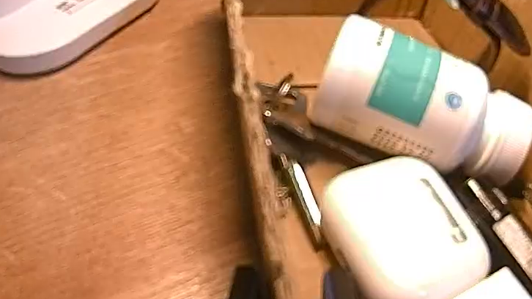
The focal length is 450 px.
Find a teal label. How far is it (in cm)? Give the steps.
Location: (404, 89)
Edges: (381, 69), (433, 90)
Size in the image = sqrt((433 - 381)^2 + (90 - 69)^2) = 56 px
True size ≈ 1.8 cm
Depth = focal length * true size / size in the image = 450 * 1.8 / 56 = 14.5 cm
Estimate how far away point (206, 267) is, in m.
0.14
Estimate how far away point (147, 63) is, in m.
0.19
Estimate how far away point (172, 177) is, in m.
0.15
